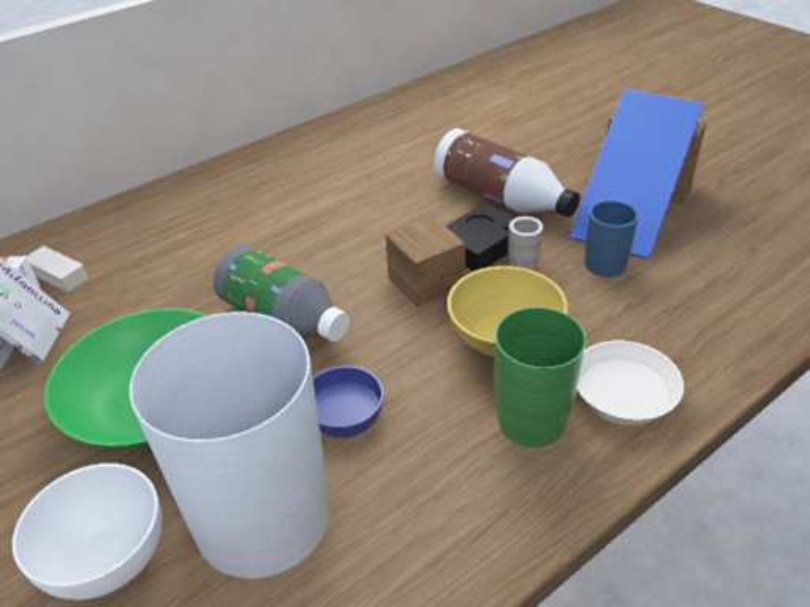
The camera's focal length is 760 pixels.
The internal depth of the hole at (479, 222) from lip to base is 3 millimeters.
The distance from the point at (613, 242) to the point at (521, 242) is 93 millimeters.
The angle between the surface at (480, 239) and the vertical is 89°.
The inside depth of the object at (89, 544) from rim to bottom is 48 millimeters.
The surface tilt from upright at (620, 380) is 90°.
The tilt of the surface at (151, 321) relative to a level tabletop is 57°.
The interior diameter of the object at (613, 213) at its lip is 44 millimeters.
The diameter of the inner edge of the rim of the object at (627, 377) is 91 millimeters.
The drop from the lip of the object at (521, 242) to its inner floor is 46 millimeters.
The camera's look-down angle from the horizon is 41°.
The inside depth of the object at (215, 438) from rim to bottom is 162 millimeters.
